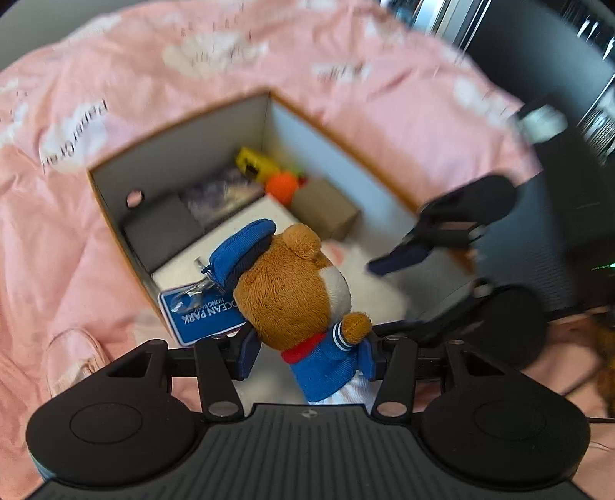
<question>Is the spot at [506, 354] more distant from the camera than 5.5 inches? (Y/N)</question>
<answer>N</answer>
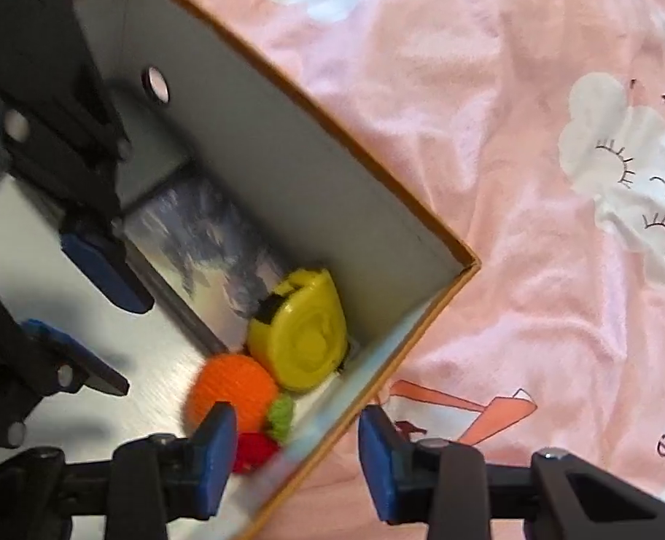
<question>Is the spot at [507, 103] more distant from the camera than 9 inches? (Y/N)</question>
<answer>Y</answer>
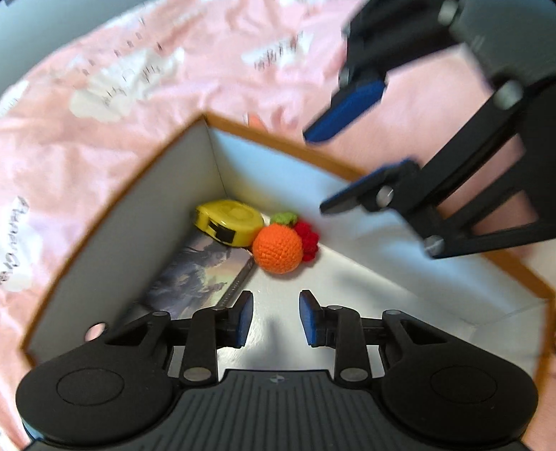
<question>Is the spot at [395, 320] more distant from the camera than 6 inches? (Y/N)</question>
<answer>N</answer>
